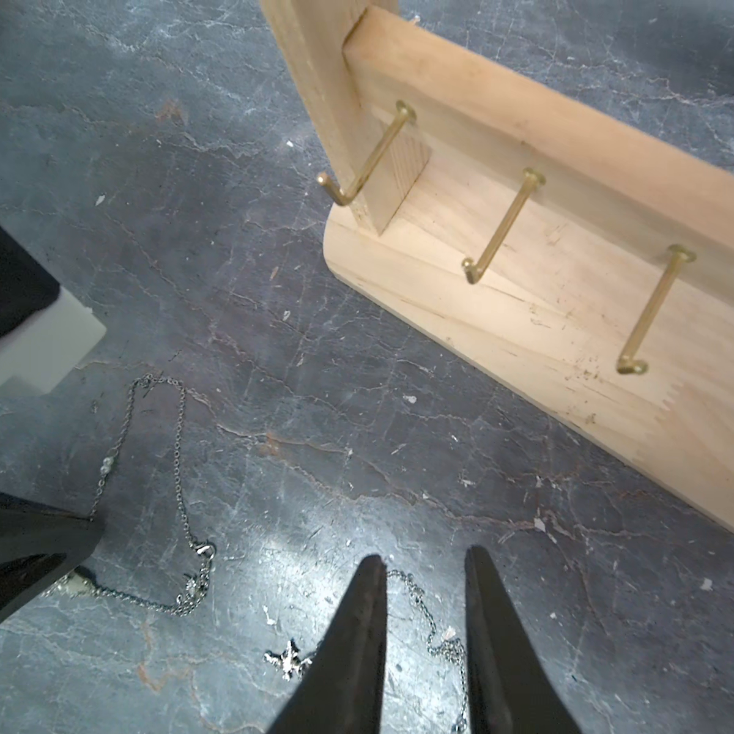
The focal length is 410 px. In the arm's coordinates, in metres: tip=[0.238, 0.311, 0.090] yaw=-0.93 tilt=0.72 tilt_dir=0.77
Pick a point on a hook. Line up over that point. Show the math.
Hook: at (532, 179)
Going straight down, the gripper lands at: (446, 533)
Gap right in the image ~ 0.029 m
Gap up in the image ~ 0.097 m
Image right, in the arm's axes = (cos(yaw), sin(yaw)) = (cos(-0.93), sin(-0.93)) = (0.598, -0.802)
Image up, in the arm's axes = (-sin(yaw), cos(yaw)) = (0.802, 0.598)
Move = gap right * image right + gap up * image up = 0.029 * (0.598, -0.802) + 0.097 * (0.802, 0.598) = (0.095, 0.035) m
Target = tip + move = (0.238, 0.311) + (0.095, 0.035) = (0.333, 0.346) m
Distance to move = sqrt(0.095**2 + 0.035**2) = 0.101 m
Lined up before the move (within 0.02 m)? 0.101 >= 0.02, so no
